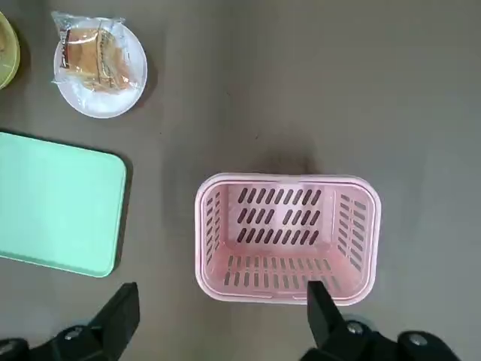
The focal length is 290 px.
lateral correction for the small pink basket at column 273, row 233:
right
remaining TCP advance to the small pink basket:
43 centimetres
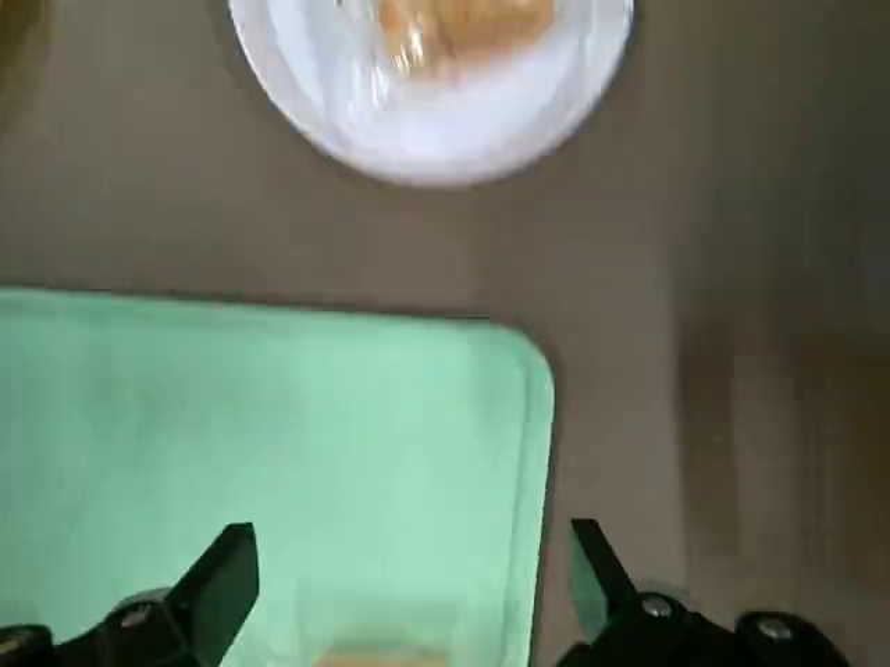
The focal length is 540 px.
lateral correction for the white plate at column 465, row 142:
right
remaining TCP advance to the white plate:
12 centimetres
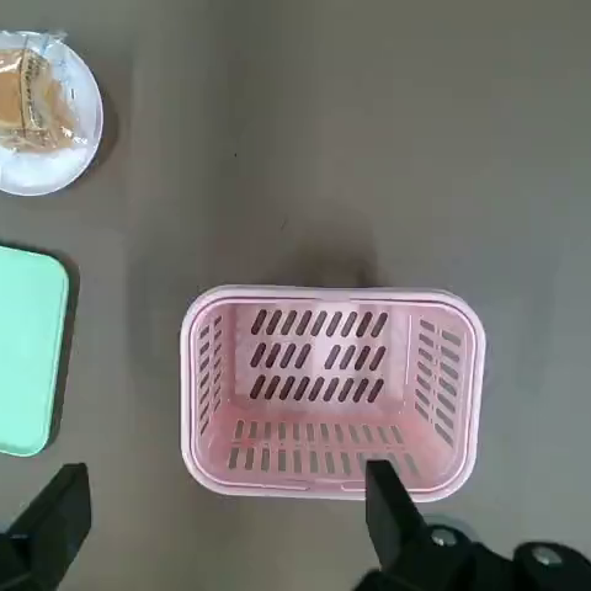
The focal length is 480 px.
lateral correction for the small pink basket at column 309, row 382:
right
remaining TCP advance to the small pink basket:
43 centimetres
